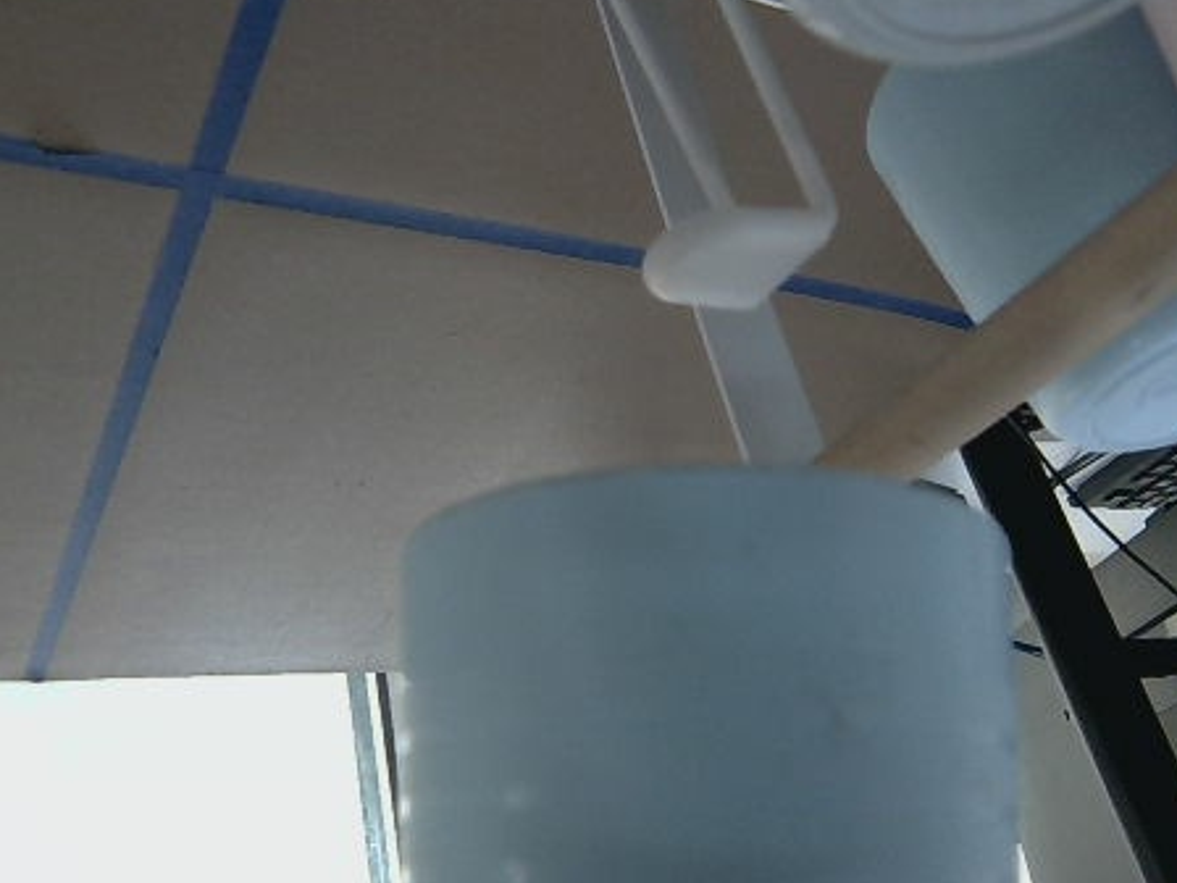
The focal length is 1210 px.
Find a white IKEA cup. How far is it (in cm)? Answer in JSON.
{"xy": [708, 700], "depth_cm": 9.9}
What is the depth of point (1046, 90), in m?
0.230
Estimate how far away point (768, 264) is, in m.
0.171
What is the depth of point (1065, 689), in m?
0.648
